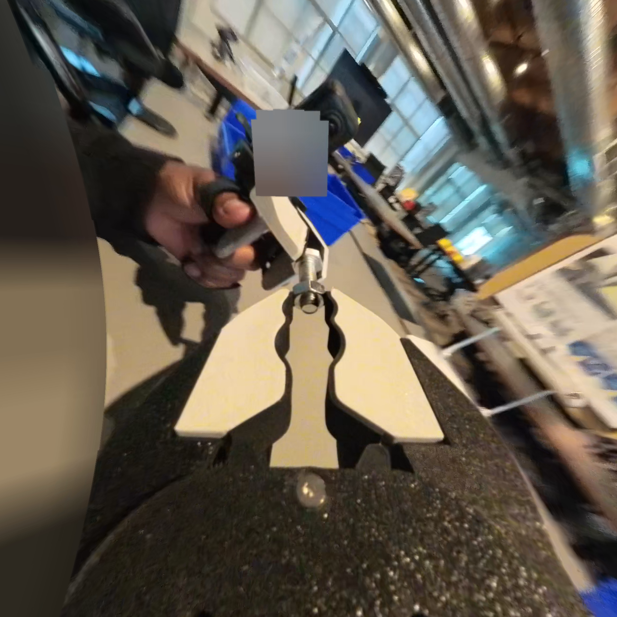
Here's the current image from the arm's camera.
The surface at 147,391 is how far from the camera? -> 182 millimeters
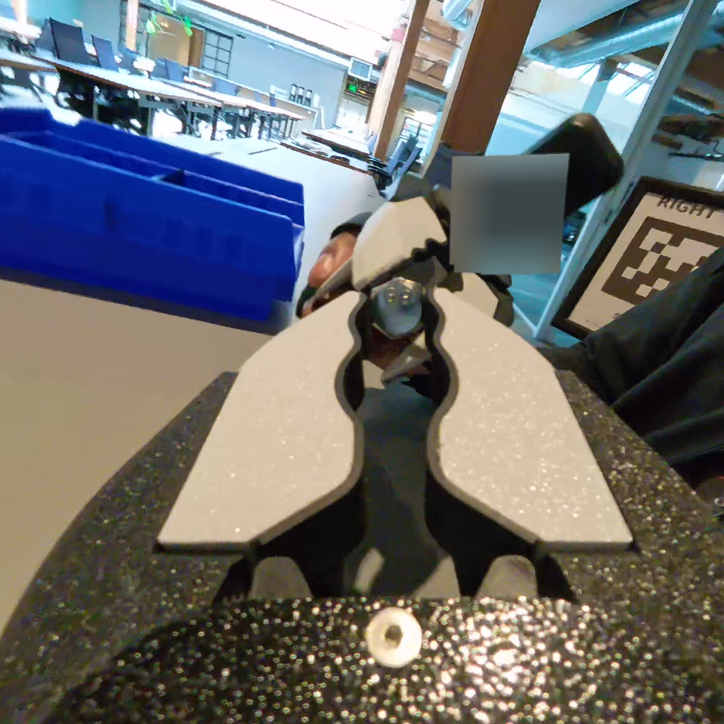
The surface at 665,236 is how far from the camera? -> 694 millimeters
